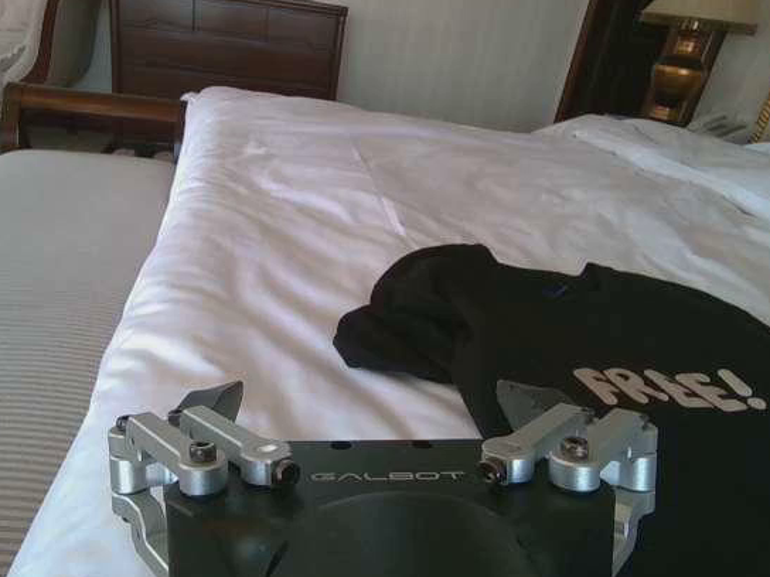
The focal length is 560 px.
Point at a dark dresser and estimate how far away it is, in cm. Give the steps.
Position in the image: (186, 37)
Edge pixels: (112, 34), (341, 47)
Apparent size = sqrt((341 - 112)**2 + (47 - 34)**2) = 229 px
True size ~ 113.2 cm
Distance from the camera = focal length * true size / apparent size = 560 * 113.2 / 229 = 276.8 cm
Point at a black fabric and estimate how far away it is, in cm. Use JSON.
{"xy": [607, 335], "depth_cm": 55.5}
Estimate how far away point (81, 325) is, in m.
0.742
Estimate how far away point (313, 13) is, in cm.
279.7
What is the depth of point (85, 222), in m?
1.035
